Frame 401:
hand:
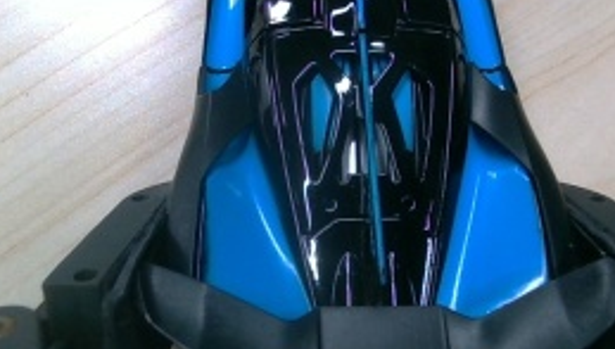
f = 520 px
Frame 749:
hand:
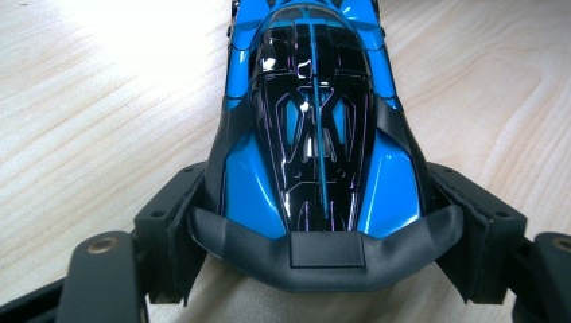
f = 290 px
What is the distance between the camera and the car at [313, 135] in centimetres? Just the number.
7.6
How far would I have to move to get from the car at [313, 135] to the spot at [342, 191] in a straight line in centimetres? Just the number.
1.6
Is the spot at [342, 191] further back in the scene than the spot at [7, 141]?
Nope.
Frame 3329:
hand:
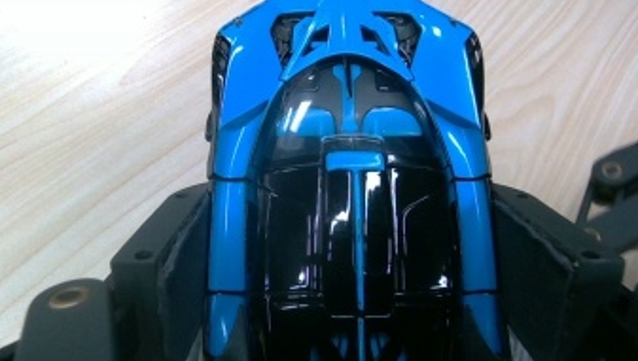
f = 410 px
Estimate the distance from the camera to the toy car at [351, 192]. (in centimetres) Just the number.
8.0
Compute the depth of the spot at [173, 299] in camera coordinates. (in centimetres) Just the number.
6.8
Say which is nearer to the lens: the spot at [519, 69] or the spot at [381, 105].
spot at [381, 105]
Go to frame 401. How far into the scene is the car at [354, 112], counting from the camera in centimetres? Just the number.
7.6
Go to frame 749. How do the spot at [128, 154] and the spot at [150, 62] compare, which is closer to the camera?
spot at [128, 154]
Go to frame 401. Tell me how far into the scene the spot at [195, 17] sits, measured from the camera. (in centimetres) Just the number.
14.5
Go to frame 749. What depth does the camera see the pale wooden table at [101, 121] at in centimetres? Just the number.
12.7
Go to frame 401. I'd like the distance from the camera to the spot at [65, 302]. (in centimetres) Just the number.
6.3
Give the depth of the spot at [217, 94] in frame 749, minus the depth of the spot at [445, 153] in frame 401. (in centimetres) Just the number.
6.0
